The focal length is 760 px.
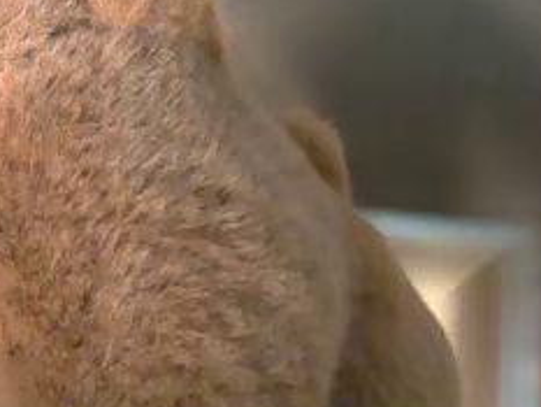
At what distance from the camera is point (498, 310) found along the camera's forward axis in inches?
9.00

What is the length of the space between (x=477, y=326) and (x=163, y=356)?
0.191 m

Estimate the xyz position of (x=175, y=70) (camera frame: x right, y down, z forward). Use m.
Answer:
(-0.010, -0.014, 0.079)

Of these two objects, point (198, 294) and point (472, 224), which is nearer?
point (198, 294)

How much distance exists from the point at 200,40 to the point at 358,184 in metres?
0.259

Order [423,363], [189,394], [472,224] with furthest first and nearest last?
1. [472,224]
2. [423,363]
3. [189,394]

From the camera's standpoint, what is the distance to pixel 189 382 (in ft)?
0.218

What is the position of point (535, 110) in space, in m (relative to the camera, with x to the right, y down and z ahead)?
(0.109, -0.040, 0.344)

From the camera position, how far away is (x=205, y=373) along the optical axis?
0.067 metres

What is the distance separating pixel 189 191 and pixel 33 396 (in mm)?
24

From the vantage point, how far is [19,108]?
74mm

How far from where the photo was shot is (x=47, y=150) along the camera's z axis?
7.3cm

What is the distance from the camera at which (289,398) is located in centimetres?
7.0

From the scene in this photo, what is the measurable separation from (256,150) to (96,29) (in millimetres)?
23

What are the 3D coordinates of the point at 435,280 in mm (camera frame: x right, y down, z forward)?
(49, 24, 248)

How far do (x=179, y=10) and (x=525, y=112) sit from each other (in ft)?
0.934

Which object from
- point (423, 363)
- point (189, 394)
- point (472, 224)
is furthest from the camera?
point (472, 224)

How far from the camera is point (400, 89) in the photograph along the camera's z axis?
13.73 inches

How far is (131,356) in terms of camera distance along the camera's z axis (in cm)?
6.6

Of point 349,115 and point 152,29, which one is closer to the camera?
point 152,29

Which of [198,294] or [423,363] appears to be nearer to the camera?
[198,294]

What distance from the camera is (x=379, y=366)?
94 mm
